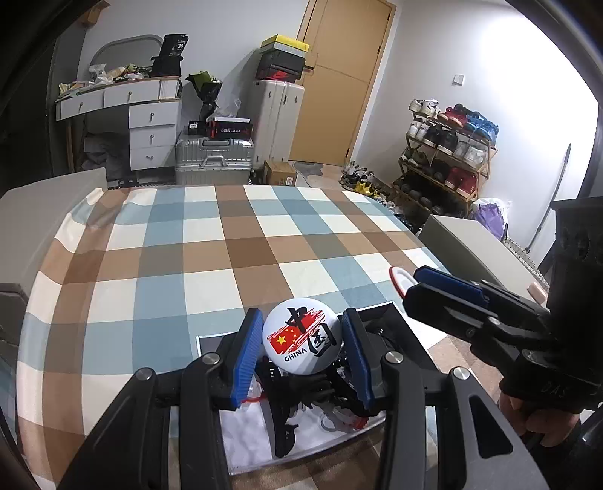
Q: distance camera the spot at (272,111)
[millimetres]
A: 1304 mm.
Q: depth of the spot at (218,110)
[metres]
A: 1.344 m.
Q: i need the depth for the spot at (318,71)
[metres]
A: 1.600 m.
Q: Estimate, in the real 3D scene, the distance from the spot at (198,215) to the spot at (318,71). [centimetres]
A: 206.6 cm.
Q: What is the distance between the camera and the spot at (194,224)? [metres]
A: 0.343 m.
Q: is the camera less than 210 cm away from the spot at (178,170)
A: Yes.
